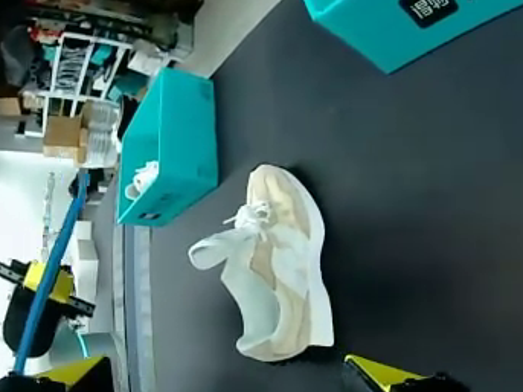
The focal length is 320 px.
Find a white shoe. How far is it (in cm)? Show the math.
Location: (270, 253)
Endpoints: (240, 207), (312, 343)
Apparent size = sqrt((312 - 240)**2 + (343 - 207)**2) = 154 px
Real size ~ 20.3 cm
Distance from the camera = focal length * real size / apparent size = 320 * 20.3 / 154 = 42.2 cm
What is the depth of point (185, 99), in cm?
68.2
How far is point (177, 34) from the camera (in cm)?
285.4
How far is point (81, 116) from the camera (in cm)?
271.2
